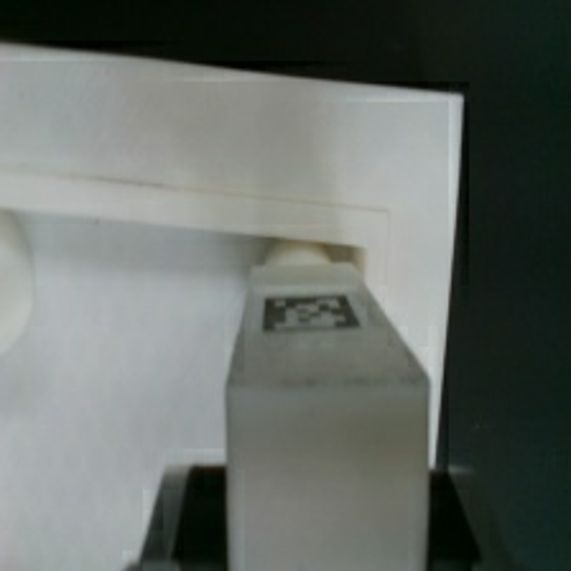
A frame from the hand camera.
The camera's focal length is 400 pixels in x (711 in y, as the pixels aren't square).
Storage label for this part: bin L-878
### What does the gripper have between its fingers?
It is holding a whitish, straight-sided block.

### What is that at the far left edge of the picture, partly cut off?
It is a rounded, pale white piece that is only partly in view.

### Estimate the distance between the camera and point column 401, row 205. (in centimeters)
I'd say 12.3 centimetres.

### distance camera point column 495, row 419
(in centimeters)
That's 16.4 centimetres.

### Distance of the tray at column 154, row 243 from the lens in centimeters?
About 15.0 centimetres.

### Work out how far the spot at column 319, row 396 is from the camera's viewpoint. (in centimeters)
That's 6.1 centimetres.

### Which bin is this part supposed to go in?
Bin L-878

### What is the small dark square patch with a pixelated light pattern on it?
It is a printed fiducial marker, similar to an AprilTag.

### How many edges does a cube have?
Twelve edges

